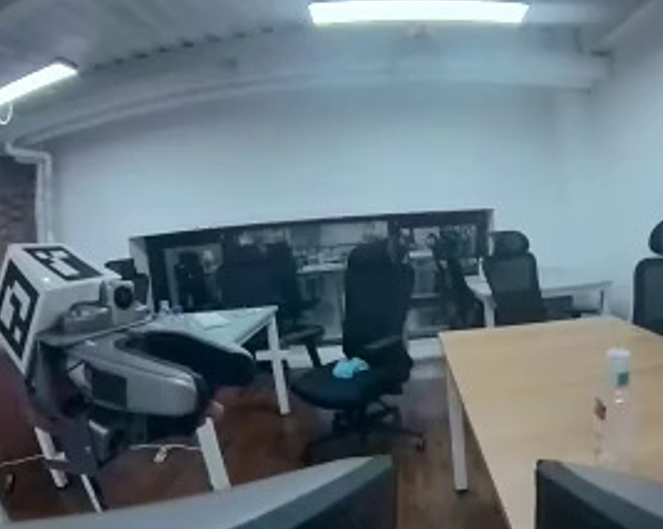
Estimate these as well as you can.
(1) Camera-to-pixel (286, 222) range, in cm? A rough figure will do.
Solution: 290
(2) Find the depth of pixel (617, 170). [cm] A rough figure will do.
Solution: 189
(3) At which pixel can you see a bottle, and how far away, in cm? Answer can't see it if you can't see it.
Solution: (614, 408), 38 centimeters
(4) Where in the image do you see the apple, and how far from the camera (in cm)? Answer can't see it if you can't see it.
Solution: can't see it
